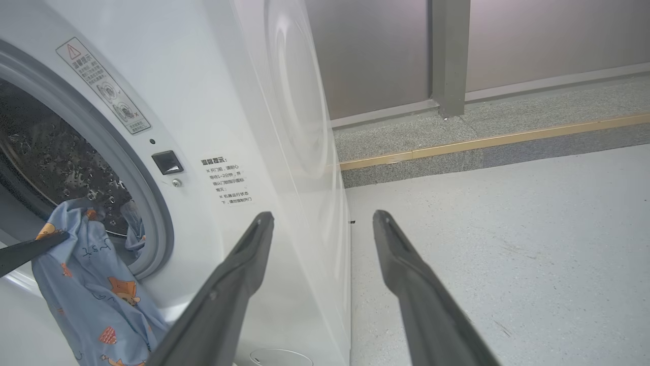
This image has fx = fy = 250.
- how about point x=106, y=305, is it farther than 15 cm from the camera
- yes
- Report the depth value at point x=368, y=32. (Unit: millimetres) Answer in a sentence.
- Point x=368, y=32 lies at roughly 967 mm from the camera.
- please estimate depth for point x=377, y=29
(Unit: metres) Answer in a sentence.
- From the viewpoint of this photo, point x=377, y=29 is 0.960 m away.
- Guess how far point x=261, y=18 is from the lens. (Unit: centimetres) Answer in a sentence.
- The depth of point x=261, y=18 is 23.8 cm.
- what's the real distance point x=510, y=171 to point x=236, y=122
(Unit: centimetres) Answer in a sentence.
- Point x=236, y=122 lies at a distance from point x=510, y=171 of about 96.5 cm.
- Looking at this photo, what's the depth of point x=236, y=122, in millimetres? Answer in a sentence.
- The depth of point x=236, y=122 is 192 mm.
